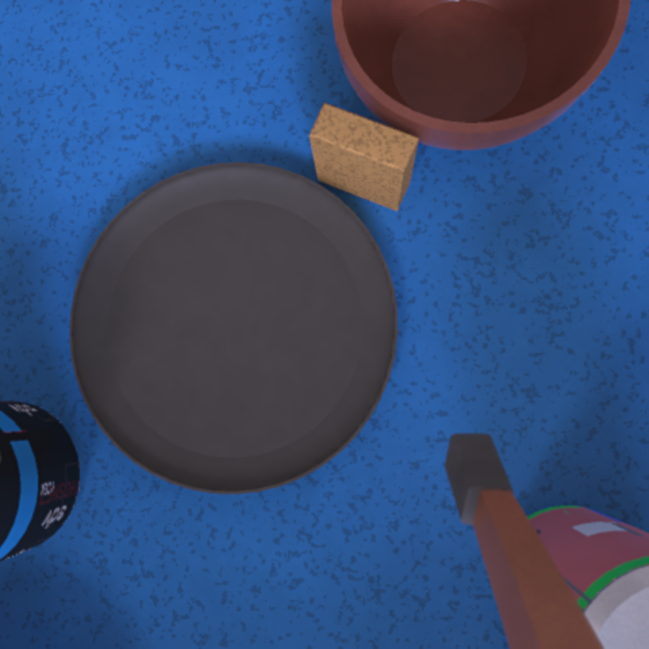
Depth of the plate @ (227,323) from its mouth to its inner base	0.9 cm
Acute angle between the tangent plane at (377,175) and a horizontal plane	90°
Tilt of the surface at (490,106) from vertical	89°
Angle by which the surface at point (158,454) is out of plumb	68°
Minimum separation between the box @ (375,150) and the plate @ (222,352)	0.5 cm
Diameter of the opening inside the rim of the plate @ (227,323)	15.7 cm
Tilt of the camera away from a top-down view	8°
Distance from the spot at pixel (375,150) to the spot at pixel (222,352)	12.0 cm
